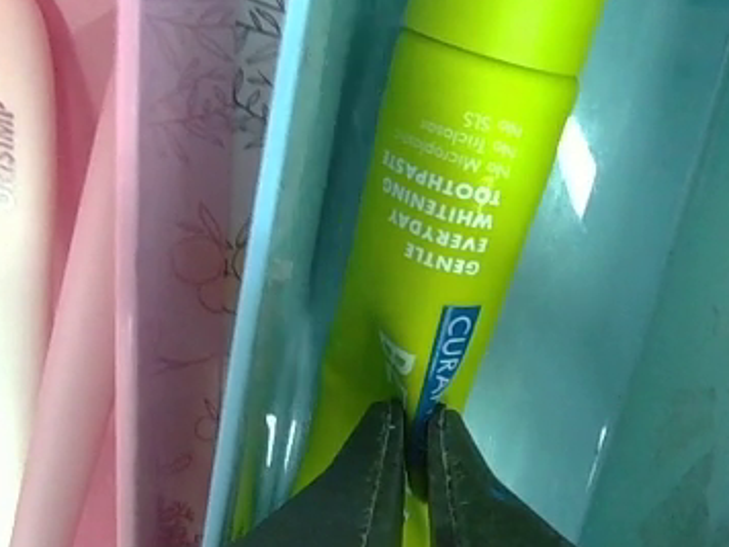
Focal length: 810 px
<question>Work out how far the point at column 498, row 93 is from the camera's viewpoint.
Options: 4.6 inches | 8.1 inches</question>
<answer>4.6 inches</answer>
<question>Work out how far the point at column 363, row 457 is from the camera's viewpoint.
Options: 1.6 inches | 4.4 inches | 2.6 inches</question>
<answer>4.4 inches</answer>
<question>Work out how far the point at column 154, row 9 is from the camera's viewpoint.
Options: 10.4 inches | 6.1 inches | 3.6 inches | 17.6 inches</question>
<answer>3.6 inches</answer>
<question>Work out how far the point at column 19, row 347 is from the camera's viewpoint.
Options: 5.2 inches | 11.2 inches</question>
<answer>5.2 inches</answer>
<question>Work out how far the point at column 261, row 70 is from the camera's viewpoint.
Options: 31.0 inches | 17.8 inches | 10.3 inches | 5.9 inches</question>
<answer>5.9 inches</answer>
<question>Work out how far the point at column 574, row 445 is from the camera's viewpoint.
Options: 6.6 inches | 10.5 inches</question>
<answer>6.6 inches</answer>
